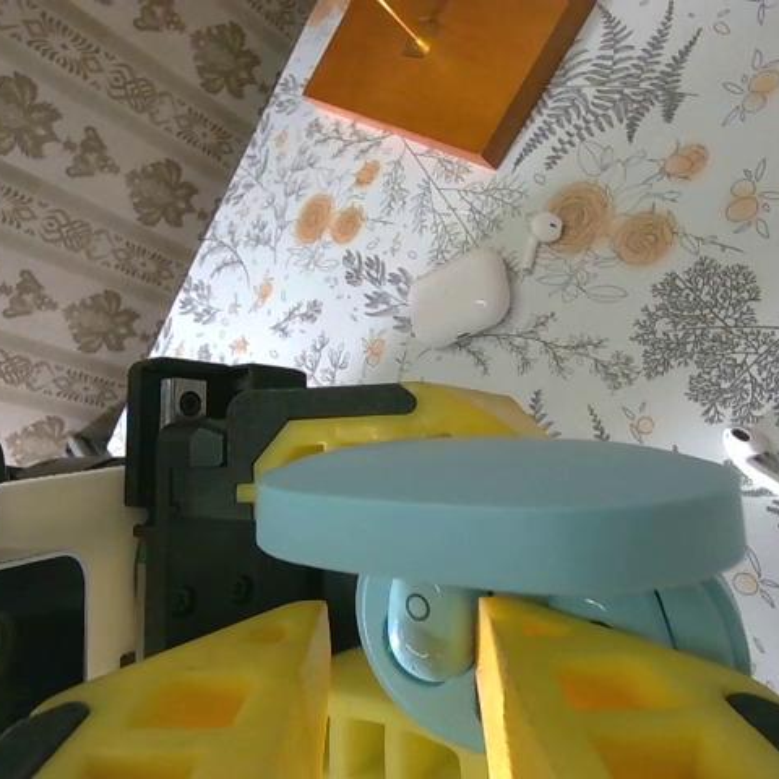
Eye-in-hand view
Using the camera axes x right, y down, z forward, what are the x, y, z coordinates of the earbud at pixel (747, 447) in cm? [13.1, 2.2, 23.6]
